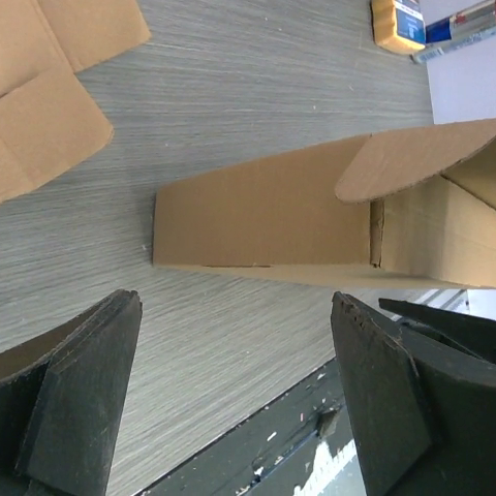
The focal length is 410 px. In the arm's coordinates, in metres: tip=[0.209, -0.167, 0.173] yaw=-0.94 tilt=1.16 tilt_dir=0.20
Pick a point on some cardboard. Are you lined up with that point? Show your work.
Cardboard: at (5, 119)
Going straight down, the gripper lands at: (66, 297)
Offset right in the image: about -0.045 m
Offset up in the image: about 0.102 m
Image right, in the arm's axes = (cos(yaw), sin(yaw)) = (cos(-0.94), sin(-0.94)) = (0.590, -0.808)
Image up, in the arm's axes = (-sin(yaw), cos(yaw)) = (0.808, 0.590)
Move = offset right * image right + offset up * image up = -0.045 * (0.590, -0.808) + 0.102 * (0.808, 0.590) = (0.056, 0.097) m
New position = tip + move = (0.209, -0.167) + (0.056, 0.097) = (0.265, -0.070) m
Distance to move = sqrt(0.056^2 + 0.097^2) = 0.112 m
Lined up (within 0.02 m)? 0.112 >= 0.02, so no
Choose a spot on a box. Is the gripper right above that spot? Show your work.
Box: at (421, 207)
Going straight down, the gripper lands at: (66, 297)
Offset right in the image: about 0.105 m
Offset up in the image: about 0.046 m
Image right, in the arm's axes = (cos(yaw), sin(yaw)) = (cos(-0.94), sin(-0.94)) = (0.590, -0.808)
Image up, in the arm's axes = (-sin(yaw), cos(yaw)) = (0.808, 0.590)
Move = offset right * image right + offset up * image up = 0.105 * (0.590, -0.808) + 0.046 * (0.808, 0.590) = (0.099, -0.058) m
New position = tip + move = (0.209, -0.167) + (0.099, -0.058) = (0.308, -0.225) m
Distance to move = sqrt(0.099^2 + (-0.058)^2) = 0.115 m
Lined up (within 0.02 m)? 0.115 >= 0.02, so no
